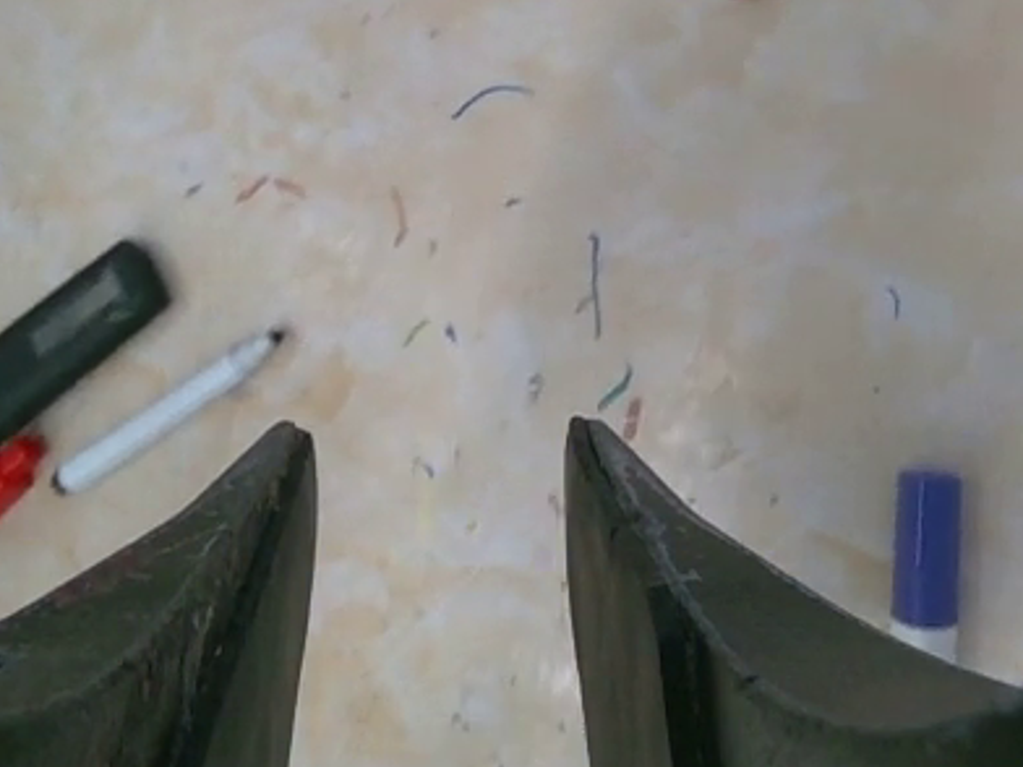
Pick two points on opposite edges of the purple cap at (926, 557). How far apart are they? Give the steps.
Actual size ~ 3.1 cm
Edge pixels: (923, 627), (930, 471)
Size in pixels = sqrt((930 - 923)**2 + (627 - 471)**2) = 156 px
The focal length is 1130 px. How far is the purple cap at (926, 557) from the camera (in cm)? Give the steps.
Distance = focal length * actual size / size in pixels = 1130 * 3.1 / 156 = 22.5 cm
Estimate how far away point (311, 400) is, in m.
0.29
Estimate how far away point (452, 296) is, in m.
0.28
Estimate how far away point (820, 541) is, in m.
0.24
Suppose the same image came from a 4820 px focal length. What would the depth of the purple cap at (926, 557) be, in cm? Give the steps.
Distance = focal length * actual size / size in pixels = 4820 * 3.1 / 156 = 95.8 cm
